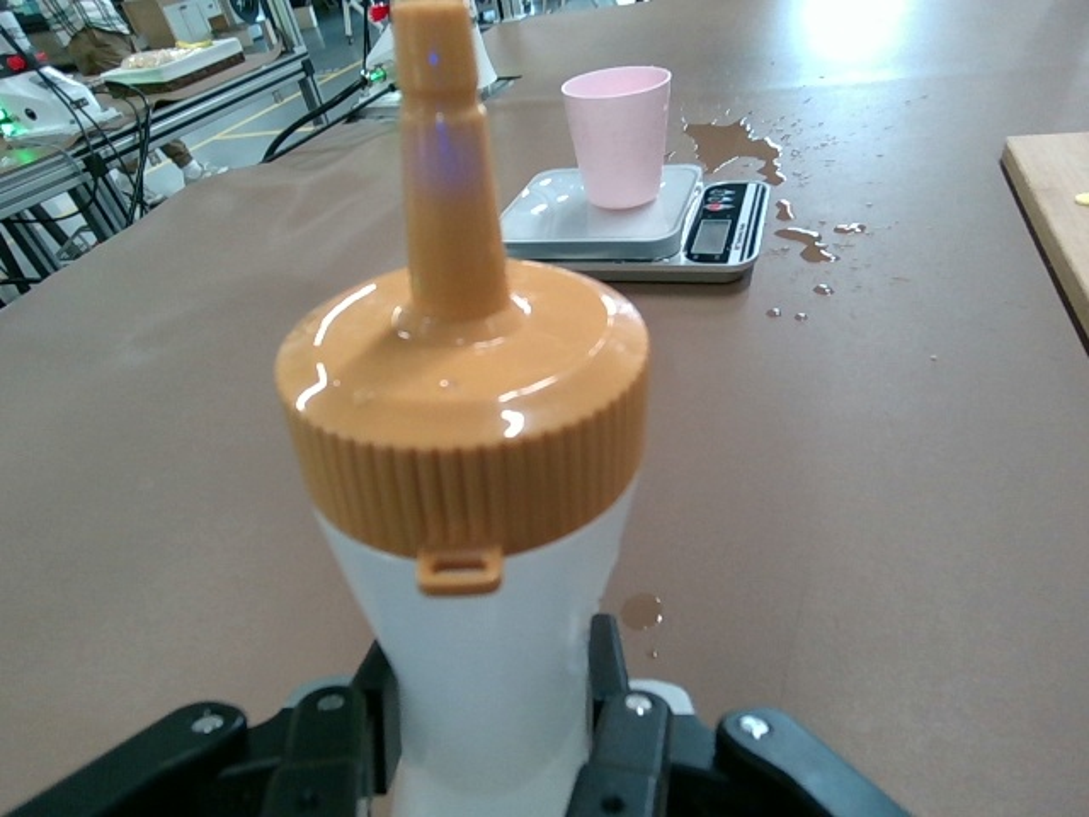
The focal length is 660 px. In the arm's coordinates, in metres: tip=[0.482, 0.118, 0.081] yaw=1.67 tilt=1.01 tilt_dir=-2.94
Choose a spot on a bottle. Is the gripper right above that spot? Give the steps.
Bottle: pixel (478, 511)
Spot straight below the gripper: (563, 792)
Error right in the picture ≈ 0.018 m (as if seen from straight overhead; perspective puts the point's pixel left of the landing spot)
Error up in the picture ≈ -0.037 m (as if seen from straight overhead; perspective puts the point's pixel above the landing spot)
Picture right, in the arm's axes = (cos(yaw), sin(yaw)) = (cos(1.67), sin(1.67)) = (-0.099, 0.995)
Picture up, in the arm's axes = (-sin(yaw), cos(yaw)) = (-0.995, -0.099)
Move = error right × picture right + error up × picture up = 0.018 × (-0.099, 0.995) + (-0.037) × (-0.995, -0.099) = (0.035, 0.022) m
New position = tip + move = (0.482, 0.118) + (0.035, 0.022) = (0.517, 0.140) m
Length of the move = √(0.035² + 0.022²) = 0.041 m
Lined up (within 0.02 m)? 0.041 ≥ 0.02, so no
